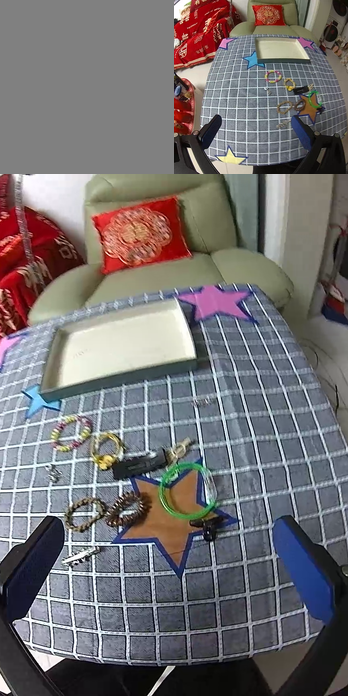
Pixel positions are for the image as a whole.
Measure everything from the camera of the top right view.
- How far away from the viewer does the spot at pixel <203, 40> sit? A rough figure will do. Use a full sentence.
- The camera sees the spot at pixel <203, 40> at a depth of 79 centimetres.
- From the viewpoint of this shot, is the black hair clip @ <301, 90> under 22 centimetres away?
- No.
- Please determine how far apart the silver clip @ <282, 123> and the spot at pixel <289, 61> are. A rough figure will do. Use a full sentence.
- The segment joining the silver clip @ <282, 123> and the spot at pixel <289, 61> has a length of 29 centimetres.
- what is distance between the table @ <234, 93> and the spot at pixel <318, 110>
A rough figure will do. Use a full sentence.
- A string stretched from the table @ <234, 93> to the spot at pixel <318, 110> would measure 36 centimetres.
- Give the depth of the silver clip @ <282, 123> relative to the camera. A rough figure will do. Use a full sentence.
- The silver clip @ <282, 123> has a depth from the camera of 27 centimetres.
